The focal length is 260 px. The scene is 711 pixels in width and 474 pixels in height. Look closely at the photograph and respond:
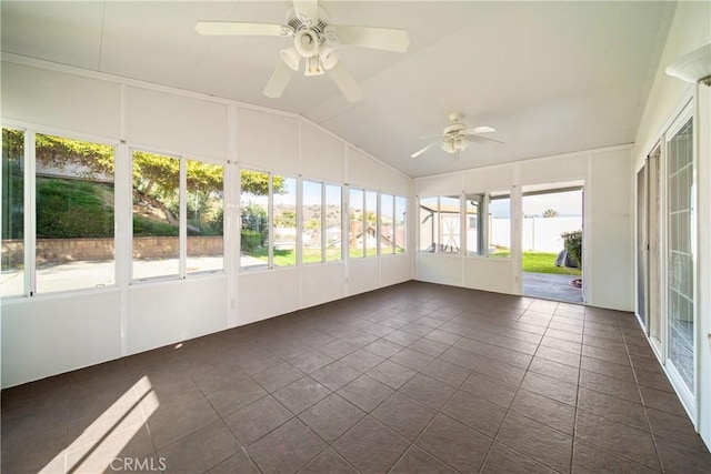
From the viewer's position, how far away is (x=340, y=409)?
6.97 ft

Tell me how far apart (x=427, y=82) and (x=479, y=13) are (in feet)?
3.36

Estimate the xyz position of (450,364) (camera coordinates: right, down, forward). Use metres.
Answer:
(1.00, 1.34, 2.79)

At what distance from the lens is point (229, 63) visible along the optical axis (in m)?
2.99

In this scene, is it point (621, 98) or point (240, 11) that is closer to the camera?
point (240, 11)

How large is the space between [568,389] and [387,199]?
5003 mm

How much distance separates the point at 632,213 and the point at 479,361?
155 inches

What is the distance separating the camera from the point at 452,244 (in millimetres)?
6664

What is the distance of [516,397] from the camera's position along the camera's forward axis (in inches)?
88.1

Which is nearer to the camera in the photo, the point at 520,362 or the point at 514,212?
the point at 520,362

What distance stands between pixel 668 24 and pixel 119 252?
583 centimetres

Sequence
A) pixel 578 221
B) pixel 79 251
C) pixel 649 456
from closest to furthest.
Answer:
pixel 649 456
pixel 79 251
pixel 578 221

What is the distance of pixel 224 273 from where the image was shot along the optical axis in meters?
3.81

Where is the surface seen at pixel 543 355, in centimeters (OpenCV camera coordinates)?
(210, 133, 296)

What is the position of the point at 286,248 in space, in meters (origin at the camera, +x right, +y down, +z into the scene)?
(-1.19, 0.19, 4.55)

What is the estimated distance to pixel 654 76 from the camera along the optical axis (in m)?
2.88

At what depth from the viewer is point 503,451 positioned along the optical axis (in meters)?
1.71

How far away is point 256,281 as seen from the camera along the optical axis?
4.12 metres

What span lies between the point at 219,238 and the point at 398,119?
132 inches

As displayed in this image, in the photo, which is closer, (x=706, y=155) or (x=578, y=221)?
(x=706, y=155)

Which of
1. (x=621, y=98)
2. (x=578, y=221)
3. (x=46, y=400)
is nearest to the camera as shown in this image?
(x=46, y=400)

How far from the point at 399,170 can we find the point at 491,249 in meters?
2.91

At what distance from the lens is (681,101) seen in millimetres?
2131
